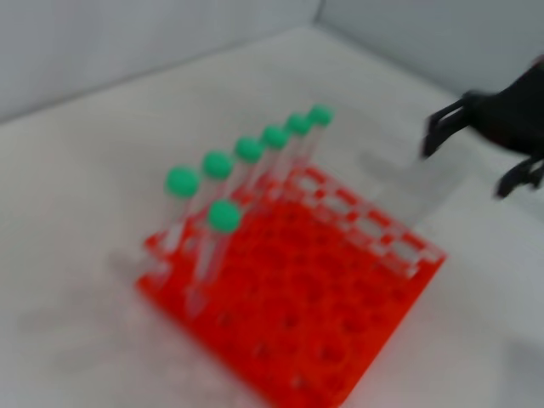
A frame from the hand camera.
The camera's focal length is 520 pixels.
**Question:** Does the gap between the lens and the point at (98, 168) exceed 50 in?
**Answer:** No

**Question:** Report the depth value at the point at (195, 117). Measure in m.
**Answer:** 0.595 m

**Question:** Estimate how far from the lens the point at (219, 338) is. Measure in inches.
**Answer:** 14.3 in

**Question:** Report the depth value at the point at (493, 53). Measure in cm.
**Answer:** 86.6 cm

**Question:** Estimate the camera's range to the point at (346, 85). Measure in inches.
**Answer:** 31.7 in

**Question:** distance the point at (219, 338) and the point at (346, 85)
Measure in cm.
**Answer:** 54.7 cm

